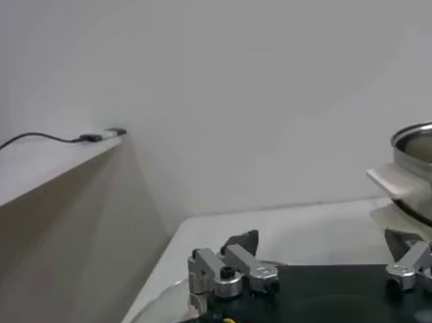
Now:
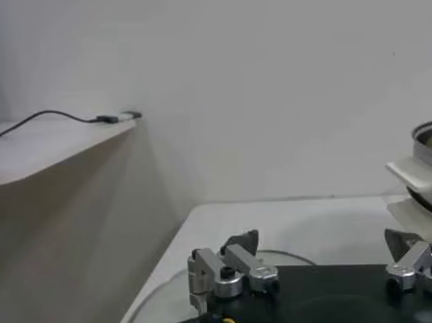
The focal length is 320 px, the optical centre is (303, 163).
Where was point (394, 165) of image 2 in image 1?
[374, 172]
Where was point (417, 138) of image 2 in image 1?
[396, 144]
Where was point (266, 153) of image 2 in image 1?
[252, 163]
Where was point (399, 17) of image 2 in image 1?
[377, 24]
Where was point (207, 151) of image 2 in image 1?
[193, 164]
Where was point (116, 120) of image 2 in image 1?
[100, 138]
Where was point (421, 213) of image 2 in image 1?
[403, 218]
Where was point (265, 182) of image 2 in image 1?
[253, 192]
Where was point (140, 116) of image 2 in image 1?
[125, 132]
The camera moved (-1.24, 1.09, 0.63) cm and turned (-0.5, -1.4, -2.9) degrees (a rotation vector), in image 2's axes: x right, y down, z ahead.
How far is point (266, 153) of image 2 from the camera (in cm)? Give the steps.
Match in image 1: (252, 163)
Lens distortion: small
Corrected for the turn = (252, 163) rotated by (0.5, 1.4, 2.9) degrees = (260, 158)
Disparity in x = 260 - 266 = -6 px, too small to triangulate
Depth ~ 73.6 cm
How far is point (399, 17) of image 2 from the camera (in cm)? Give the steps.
Match in image 1: (377, 24)
Lens distortion: small
Corrected for the turn = (377, 24) rotated by (0.5, 1.4, 2.9) degrees = (393, 24)
Disparity in y = 24 - 17 = 7 px, too small to triangulate
Depth ~ 65.2 cm
